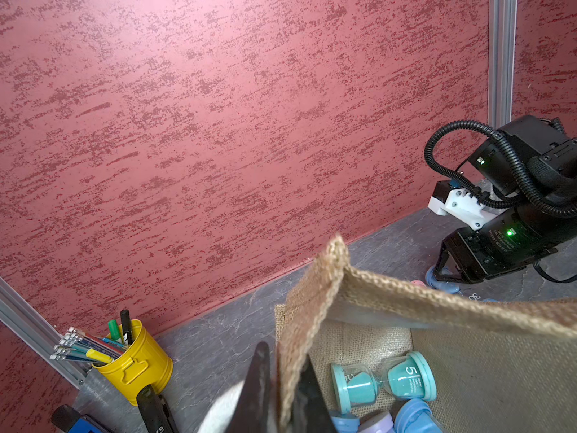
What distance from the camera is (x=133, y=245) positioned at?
529mm

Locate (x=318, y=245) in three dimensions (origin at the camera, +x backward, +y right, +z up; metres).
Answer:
(-0.648, 0.079, -0.072)

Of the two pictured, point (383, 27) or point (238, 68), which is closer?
point (238, 68)

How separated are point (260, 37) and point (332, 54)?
5.72 inches

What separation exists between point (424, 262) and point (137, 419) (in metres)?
0.611

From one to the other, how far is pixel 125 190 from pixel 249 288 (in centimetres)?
35.3

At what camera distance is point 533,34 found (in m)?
0.523

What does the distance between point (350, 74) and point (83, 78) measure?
0.497m

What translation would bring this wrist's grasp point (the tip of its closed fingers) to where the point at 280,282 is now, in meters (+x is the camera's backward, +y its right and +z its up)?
(-0.511, -0.016, -0.102)

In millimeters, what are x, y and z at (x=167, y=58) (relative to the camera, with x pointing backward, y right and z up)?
(-422, -215, 261)

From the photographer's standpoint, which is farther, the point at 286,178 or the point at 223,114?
the point at 286,178

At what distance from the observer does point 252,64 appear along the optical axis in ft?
1.503

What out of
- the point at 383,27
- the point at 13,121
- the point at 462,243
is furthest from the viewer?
the point at 383,27

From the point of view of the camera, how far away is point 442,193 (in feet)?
1.273

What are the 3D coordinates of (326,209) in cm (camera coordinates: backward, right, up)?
(-61.2, 9.4, 1.7)

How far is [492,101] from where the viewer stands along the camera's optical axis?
2.025 feet

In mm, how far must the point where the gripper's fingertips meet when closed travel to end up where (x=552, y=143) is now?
336

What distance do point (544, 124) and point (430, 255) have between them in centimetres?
30.3

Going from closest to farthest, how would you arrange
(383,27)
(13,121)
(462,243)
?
1. (462,243)
2. (13,121)
3. (383,27)

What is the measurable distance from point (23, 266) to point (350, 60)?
2.602 ft

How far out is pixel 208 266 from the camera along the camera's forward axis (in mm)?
591

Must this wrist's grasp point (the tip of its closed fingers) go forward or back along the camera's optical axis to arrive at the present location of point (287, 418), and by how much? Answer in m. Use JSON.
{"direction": "back", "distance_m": 0.035}

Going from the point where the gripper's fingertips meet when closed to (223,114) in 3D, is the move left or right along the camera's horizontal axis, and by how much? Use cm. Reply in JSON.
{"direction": "left", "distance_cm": 12.5}

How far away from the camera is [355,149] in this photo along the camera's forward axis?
576mm

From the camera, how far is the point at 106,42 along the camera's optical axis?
393mm

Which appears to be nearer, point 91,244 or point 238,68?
point 238,68

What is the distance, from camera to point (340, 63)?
1.639 ft
